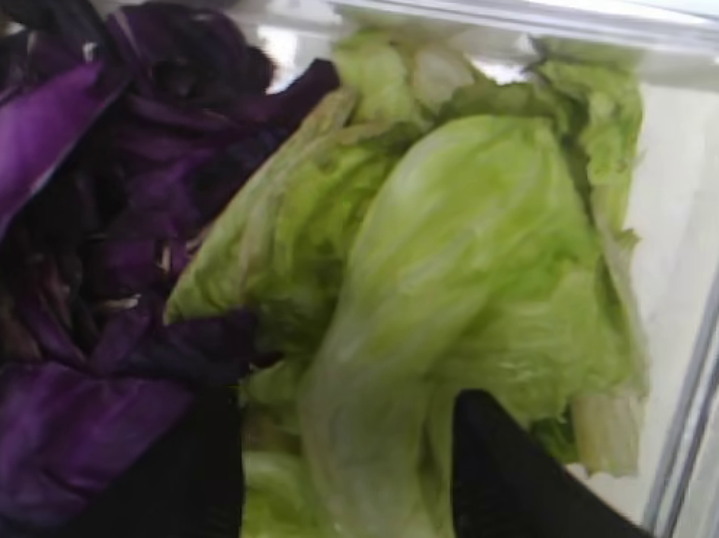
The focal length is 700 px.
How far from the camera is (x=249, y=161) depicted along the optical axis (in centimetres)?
14.6

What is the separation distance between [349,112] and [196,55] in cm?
3.3

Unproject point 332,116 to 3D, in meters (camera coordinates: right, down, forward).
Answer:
(-0.006, -0.031, 0.143)

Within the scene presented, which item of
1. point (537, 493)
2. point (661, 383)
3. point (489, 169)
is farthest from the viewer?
point (661, 383)

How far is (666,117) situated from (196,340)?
112 mm

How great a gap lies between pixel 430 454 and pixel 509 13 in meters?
0.084

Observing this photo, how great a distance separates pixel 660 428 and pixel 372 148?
104 mm

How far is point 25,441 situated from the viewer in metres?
0.151

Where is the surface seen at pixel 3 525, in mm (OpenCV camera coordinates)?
(-76, 55, 152)

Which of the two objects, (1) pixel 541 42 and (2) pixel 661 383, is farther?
(2) pixel 661 383

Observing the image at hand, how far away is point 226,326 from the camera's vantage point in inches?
5.73

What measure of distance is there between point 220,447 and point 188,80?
0.081 metres

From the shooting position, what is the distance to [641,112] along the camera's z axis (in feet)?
0.457

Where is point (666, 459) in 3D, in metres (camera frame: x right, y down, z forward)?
(0.074, 0.046, 0.174)

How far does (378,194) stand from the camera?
4.84 inches

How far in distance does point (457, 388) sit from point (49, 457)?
0.287ft

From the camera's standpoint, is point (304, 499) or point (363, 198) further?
point (304, 499)

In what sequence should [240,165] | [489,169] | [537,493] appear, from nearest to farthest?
[537,493], [489,169], [240,165]

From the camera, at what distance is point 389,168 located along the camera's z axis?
0.406ft

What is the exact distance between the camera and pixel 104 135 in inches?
5.67

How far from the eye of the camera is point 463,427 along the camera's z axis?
0.333 ft

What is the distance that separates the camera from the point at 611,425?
133mm

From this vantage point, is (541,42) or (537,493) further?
(541,42)
